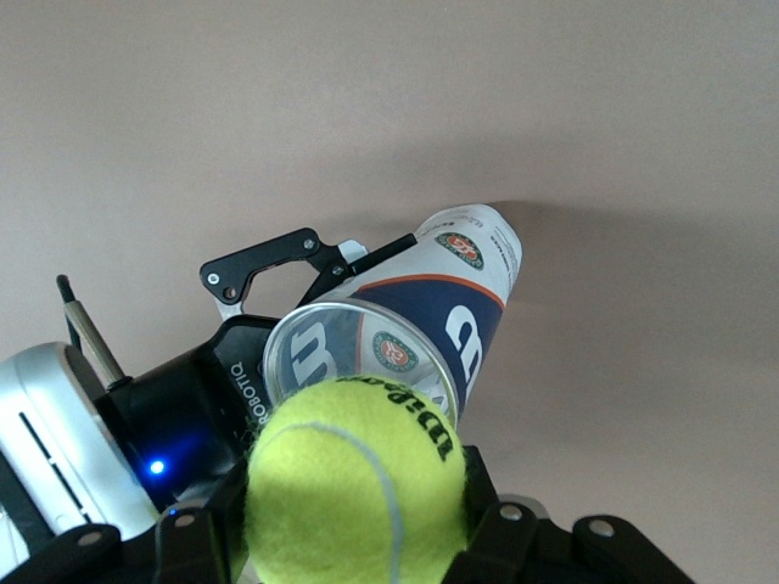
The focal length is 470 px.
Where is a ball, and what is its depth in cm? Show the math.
Pixel: (356, 492)
Opposite edges: (248, 479), (465, 479)
Apparent size = 465 - 248 = 217 px
Actual size ≈ 6.0 cm
Distance from the camera = focal length * actual size / apparent size = 470 * 6.0 / 217 = 13.0 cm
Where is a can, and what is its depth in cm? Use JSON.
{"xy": [412, 321], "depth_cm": 16.9}
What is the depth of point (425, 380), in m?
0.177
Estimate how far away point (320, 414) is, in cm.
12.9
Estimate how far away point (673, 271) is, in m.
0.295
